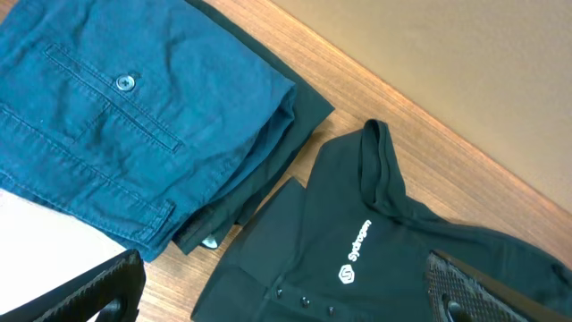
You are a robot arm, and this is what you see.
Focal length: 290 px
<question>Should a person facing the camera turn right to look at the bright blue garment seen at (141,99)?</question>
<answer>Yes.</answer>
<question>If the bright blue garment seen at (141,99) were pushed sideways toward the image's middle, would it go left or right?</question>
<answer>Right.</answer>
